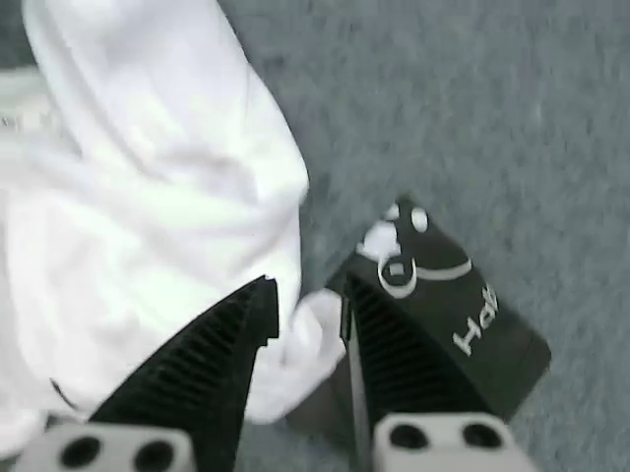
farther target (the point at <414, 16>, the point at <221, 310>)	The point at <414, 16>
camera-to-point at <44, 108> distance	219 mm
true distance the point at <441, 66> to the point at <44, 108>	220 mm
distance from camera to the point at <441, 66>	273 mm
